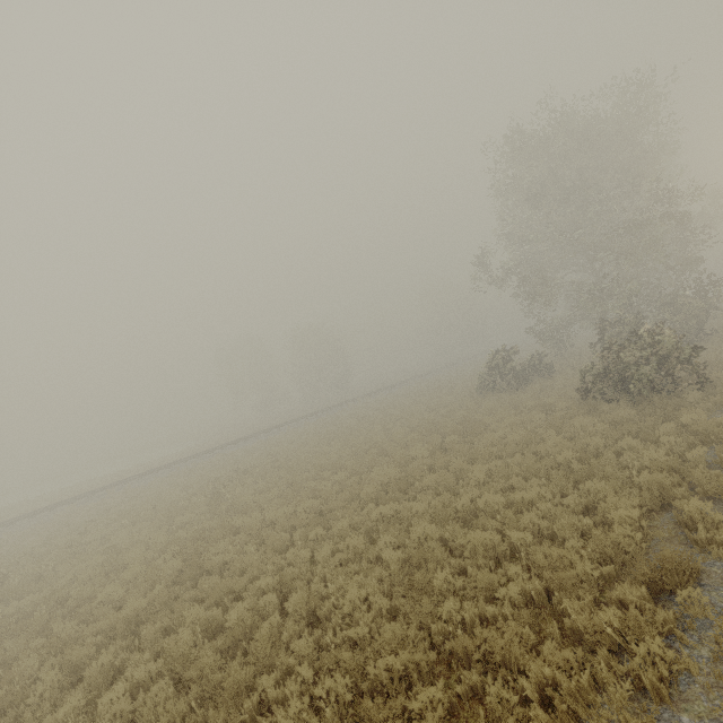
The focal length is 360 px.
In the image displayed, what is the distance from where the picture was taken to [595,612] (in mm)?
5395

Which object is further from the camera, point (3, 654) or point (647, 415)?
point (647, 415)

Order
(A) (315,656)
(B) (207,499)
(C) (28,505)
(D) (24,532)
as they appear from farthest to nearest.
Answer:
(C) (28,505) > (D) (24,532) > (B) (207,499) > (A) (315,656)

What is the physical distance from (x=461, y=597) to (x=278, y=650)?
3.53 metres

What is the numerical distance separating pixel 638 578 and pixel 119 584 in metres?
12.8

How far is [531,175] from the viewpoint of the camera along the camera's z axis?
1022 inches

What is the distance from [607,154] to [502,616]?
28454 mm

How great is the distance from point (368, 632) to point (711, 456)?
928 centimetres

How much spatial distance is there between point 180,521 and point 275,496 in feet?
13.4

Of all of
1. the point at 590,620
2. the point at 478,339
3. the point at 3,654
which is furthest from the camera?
the point at 478,339

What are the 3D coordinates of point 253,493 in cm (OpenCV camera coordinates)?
(-496, 605, 1662)

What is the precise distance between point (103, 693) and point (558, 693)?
768cm

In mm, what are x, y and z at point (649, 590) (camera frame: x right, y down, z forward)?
(4489, 3572, 5645)

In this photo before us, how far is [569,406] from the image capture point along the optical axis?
53.6 ft

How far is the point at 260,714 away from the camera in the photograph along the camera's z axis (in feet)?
18.3

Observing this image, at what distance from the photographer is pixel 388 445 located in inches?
712

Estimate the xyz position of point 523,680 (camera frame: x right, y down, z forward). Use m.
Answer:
(2.08, 4.10, 4.65)

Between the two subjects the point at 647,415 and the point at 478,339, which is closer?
the point at 647,415

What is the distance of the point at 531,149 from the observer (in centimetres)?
2439

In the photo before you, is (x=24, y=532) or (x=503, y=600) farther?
(x=24, y=532)

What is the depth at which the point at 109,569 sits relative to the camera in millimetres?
12391

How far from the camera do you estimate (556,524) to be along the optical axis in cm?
764
